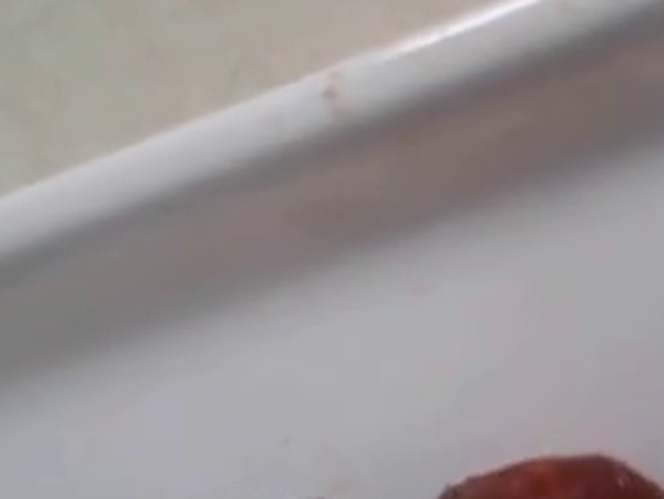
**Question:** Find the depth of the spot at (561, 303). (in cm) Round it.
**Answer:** around 13 cm

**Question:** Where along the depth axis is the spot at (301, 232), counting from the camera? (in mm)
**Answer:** around 138 mm

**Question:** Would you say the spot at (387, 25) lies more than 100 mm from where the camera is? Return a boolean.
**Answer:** true

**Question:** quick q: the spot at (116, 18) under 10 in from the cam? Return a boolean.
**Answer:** true

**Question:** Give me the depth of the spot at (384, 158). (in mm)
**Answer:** around 133 mm

